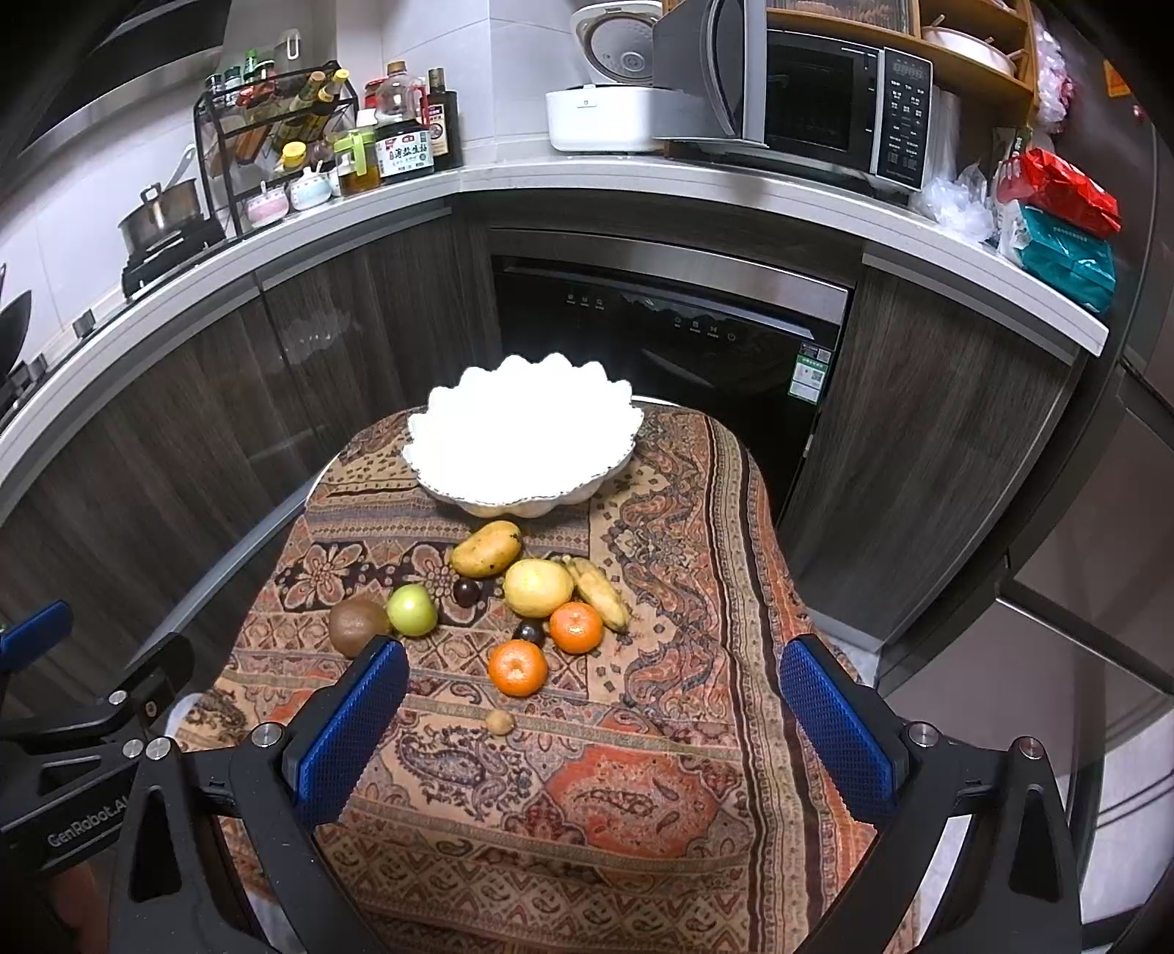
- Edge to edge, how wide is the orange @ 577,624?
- Probably around 4.6 centimeters.
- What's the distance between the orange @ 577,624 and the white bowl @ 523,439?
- Approximately 29.7 centimeters.
